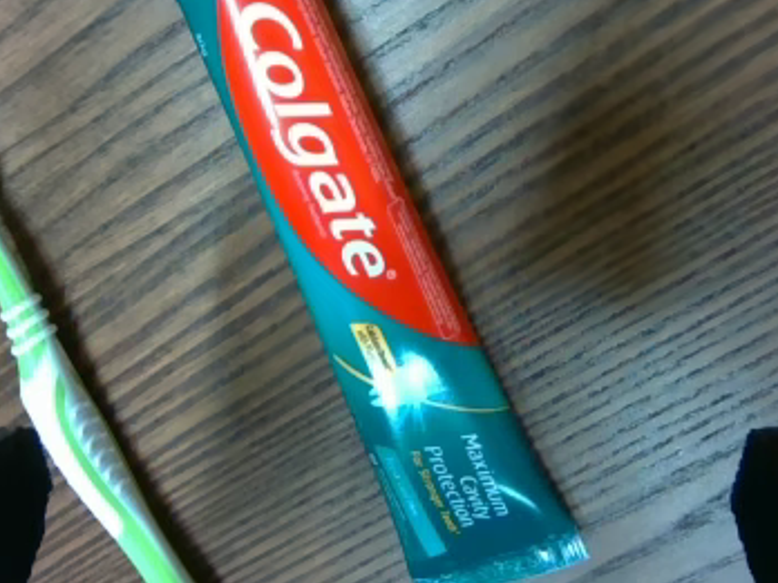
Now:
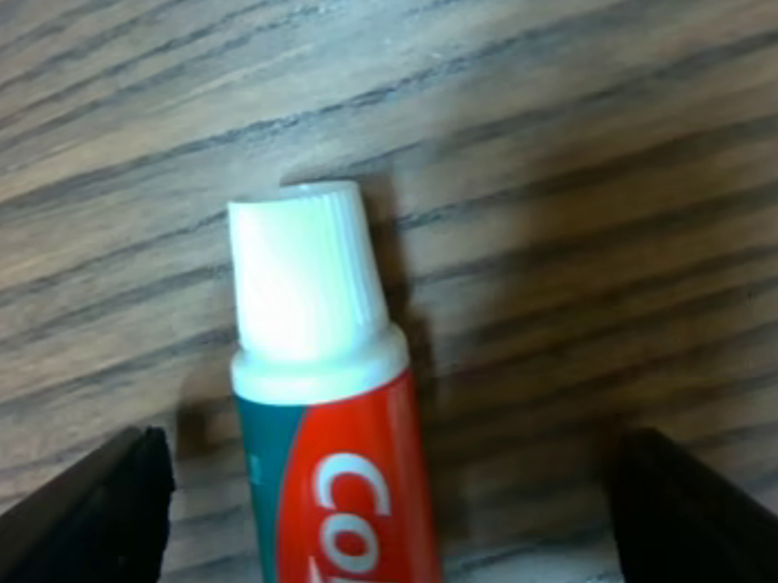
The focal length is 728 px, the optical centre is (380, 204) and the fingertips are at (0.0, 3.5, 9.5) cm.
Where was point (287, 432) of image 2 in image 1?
out of view
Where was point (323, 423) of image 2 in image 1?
out of view
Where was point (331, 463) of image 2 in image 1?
[249, 12]
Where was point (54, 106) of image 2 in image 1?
out of view
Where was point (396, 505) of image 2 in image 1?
[307, 40]
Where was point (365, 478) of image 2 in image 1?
[277, 21]
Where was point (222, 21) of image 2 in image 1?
out of view
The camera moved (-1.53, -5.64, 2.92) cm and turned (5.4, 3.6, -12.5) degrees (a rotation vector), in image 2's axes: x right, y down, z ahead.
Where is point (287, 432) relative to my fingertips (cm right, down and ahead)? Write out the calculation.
In image 1: out of view, so can't triangulate
Depth by eye ≈ 8.3 cm
Right of the camera = (x − centre x) × depth / focal length = (287 − 380) × 8.3 / 728 = -1.1 cm
Down from the camera = (y − centre y) × depth / focal length = (432 − 204) × 8.3 / 728 = 2.6 cm
Offset = (right, down, depth) − fingertips = (-1.1, 2.6, 8.3) − (0.0, 3.5, 9.5) = (-1.1, -0.9, -1.2) cm
Would the fingertips close on that exact spot? maybe
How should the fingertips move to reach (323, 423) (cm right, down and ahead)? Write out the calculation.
In image 1: out of view, so can't triangulate
Depth by eye ≈ 8.3 cm
Right of the camera = (x − centre x) × depth / focal length = (323 − 380) × 8.3 / 728 = -0.6 cm
Down from the camera = (y − centre y) × depth / focal length = (423 − 204) × 8.3 / 728 = 2.5 cm
Offset = (right, down, depth) − fingertips = (-0.6, 2.5, 8.3) − (0.0, 3.5, 9.5) = (-0.6, -1.0, -1.2) cm
Would the fingertips close on that exact spot? maybe
